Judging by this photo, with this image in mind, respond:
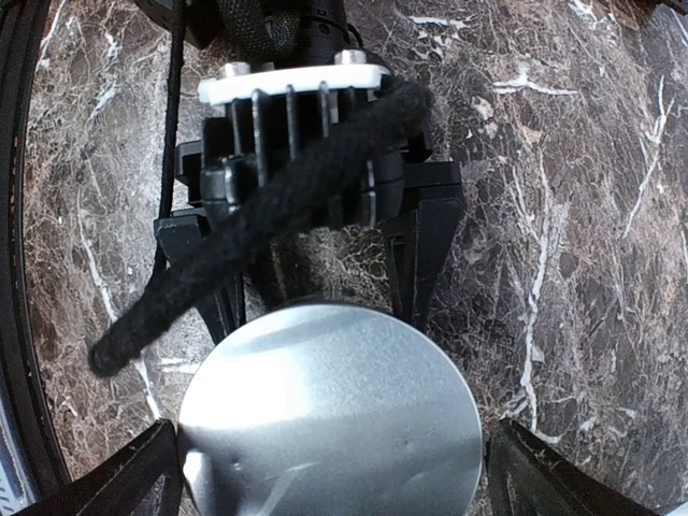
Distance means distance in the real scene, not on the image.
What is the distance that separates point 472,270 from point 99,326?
0.760 ft

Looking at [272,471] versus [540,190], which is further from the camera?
[540,190]

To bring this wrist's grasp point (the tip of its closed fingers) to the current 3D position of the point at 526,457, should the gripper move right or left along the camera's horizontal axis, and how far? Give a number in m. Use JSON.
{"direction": "right", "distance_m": 0.047}

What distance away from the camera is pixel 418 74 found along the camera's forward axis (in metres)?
0.206

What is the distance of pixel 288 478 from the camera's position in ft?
0.275

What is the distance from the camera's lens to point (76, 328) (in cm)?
20.0

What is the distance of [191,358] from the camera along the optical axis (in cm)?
20.0

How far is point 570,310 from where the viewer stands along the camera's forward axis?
199 mm

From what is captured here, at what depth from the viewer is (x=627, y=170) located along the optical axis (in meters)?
0.202

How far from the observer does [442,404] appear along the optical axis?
87 millimetres

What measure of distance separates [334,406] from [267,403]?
17mm

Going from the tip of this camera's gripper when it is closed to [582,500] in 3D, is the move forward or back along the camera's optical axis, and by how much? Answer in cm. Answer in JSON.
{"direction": "back", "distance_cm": 4.3}

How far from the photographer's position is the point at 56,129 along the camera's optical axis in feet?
0.678

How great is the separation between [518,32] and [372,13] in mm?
107

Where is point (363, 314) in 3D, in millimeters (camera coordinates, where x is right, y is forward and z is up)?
(8, 93, -14)

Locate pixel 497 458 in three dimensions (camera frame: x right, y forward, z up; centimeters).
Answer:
(4.8, 9.0, -5.9)

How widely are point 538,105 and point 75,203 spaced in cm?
31.5

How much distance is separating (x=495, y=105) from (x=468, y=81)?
0.076 ft

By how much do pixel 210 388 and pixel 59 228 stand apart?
0.199 m

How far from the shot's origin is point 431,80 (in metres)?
0.206

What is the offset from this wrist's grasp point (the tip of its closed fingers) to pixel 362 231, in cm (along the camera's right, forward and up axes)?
(1.5, 10.9, 6.7)

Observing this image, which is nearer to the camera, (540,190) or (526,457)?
(526,457)

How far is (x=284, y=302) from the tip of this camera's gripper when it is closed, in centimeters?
11.4

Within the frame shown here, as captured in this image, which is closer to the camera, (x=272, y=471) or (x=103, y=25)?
(x=272, y=471)

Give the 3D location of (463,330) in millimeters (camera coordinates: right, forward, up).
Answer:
(74, 199, -41)
